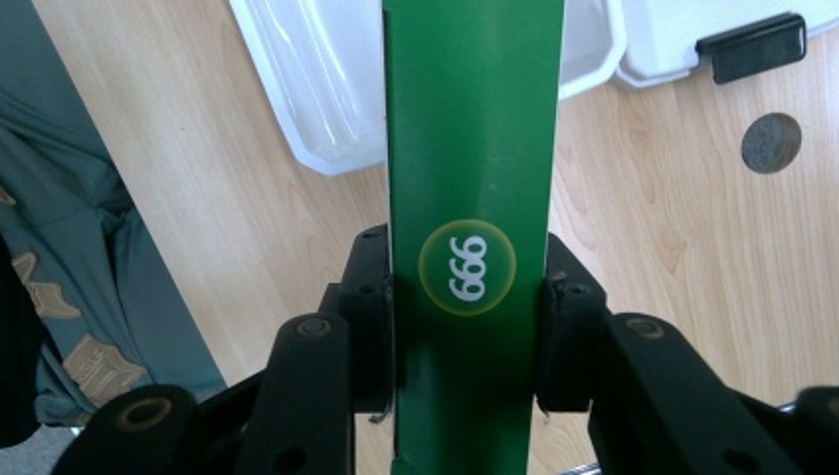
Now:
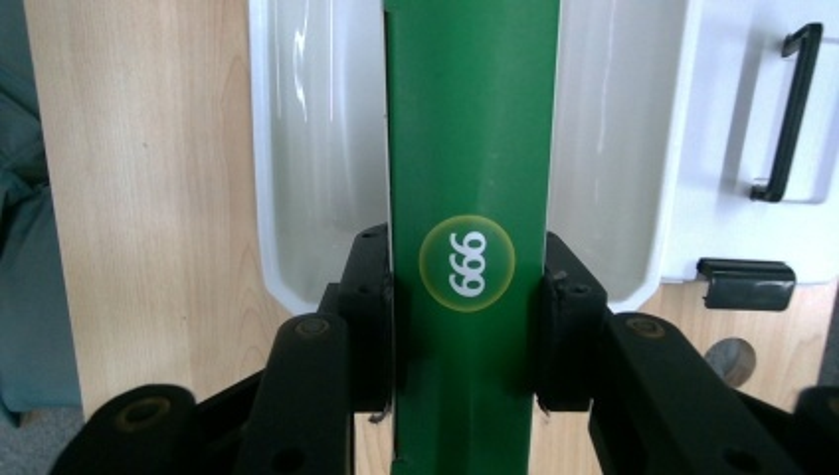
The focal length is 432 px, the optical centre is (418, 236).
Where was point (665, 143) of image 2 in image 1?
out of view
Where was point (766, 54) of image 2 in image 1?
out of view
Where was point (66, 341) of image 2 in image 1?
[186, 326]
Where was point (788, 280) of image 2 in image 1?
[799, 25]
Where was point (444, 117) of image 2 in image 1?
moved
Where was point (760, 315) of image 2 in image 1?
[791, 82]
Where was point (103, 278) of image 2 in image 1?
[191, 249]
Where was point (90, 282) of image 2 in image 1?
[182, 256]
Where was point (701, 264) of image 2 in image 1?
[699, 45]
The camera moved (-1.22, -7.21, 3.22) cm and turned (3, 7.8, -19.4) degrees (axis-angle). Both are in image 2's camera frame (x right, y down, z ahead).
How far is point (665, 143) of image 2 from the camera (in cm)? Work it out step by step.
Same point in image 1: out of view, so can't triangulate
Depth by eye: about 18.3 cm
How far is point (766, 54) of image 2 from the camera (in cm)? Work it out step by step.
Same point in image 1: out of view, so can't triangulate
Depth by eye: about 28.1 cm
